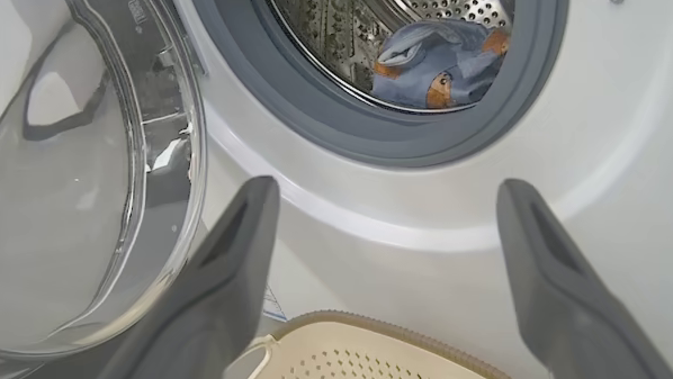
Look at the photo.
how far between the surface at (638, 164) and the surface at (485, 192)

approximately 13.2 cm

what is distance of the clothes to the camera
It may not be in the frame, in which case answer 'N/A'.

approximately 50.8 cm

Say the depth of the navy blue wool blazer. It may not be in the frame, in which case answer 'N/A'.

N/A

